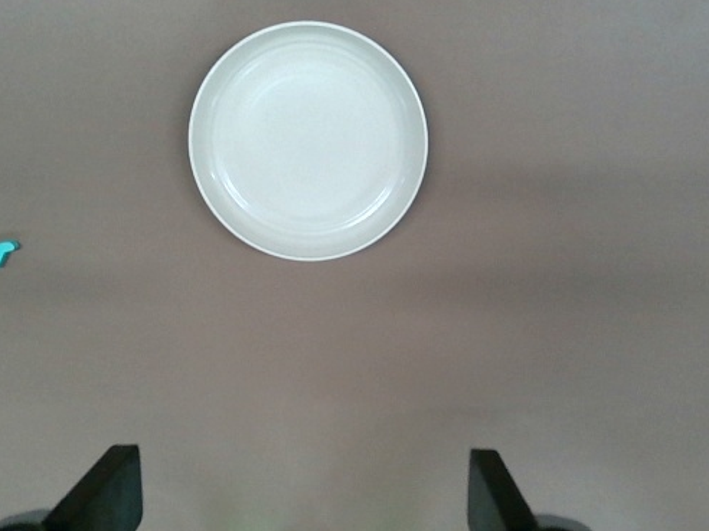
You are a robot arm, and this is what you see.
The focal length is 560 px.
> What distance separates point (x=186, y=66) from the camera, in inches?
17.9 inches
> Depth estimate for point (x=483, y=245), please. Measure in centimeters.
52.5 centimeters
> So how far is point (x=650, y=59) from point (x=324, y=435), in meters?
0.472 meters
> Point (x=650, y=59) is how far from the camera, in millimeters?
473 millimeters
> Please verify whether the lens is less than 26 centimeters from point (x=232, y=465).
No
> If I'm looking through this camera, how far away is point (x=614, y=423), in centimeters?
60.8 centimeters
